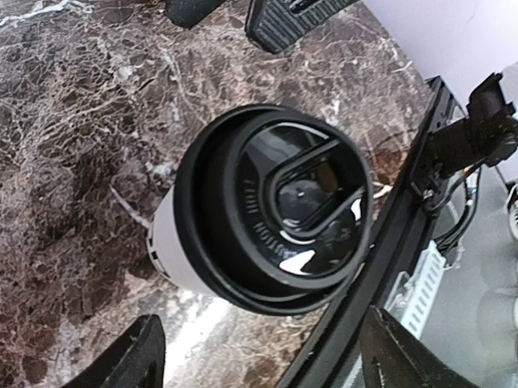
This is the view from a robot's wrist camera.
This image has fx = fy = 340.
fingertips to the cup at column 261, row 227 along approach axis	3.2cm.
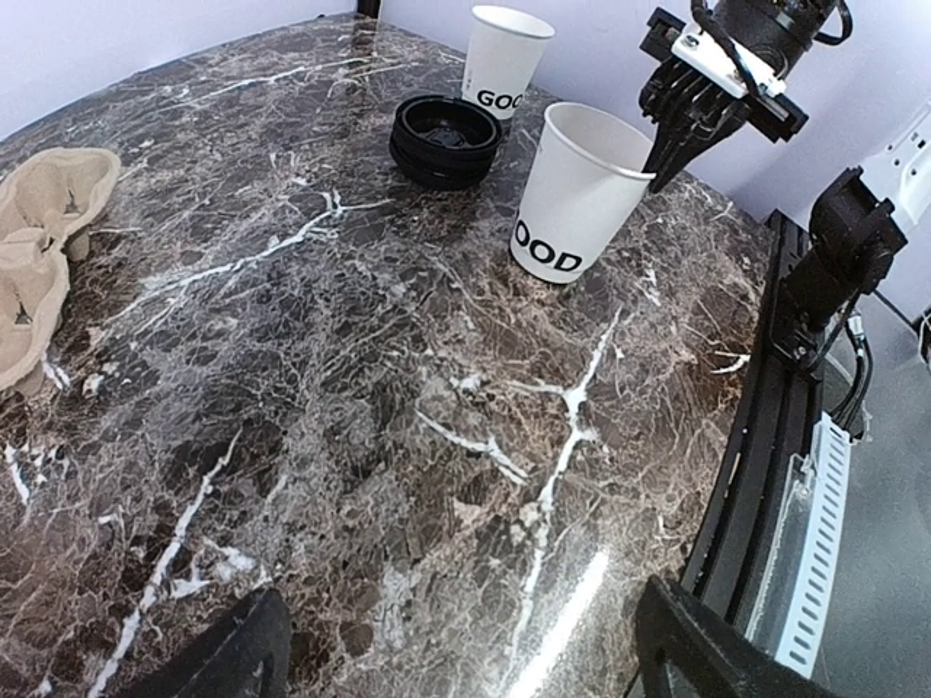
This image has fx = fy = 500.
fingertips to the black lid along approach axis	36.9cm.
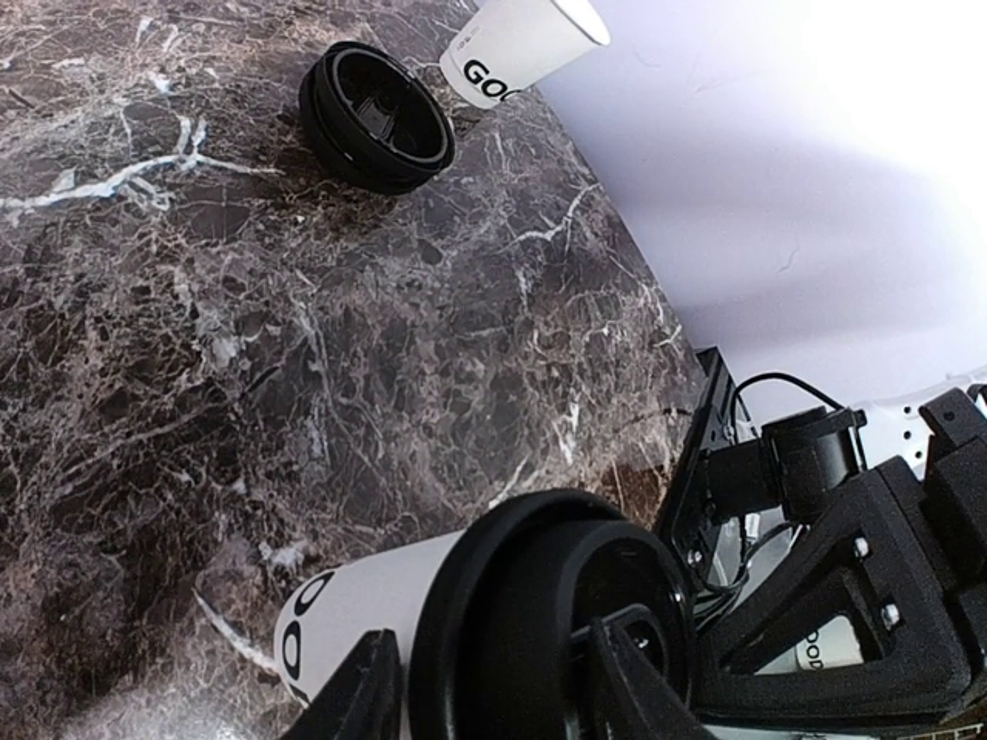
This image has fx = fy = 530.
fingertips to the unlidded white cup at column 515, row 42 along approach axis	32.3cm.
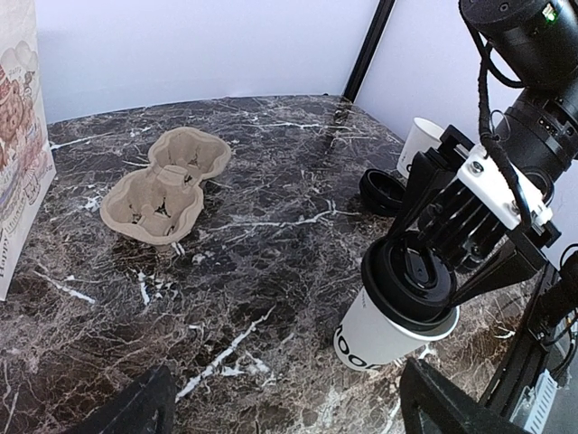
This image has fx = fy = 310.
fingertips to the black lid at column 382, row 192 along approach axis	36.5cm.
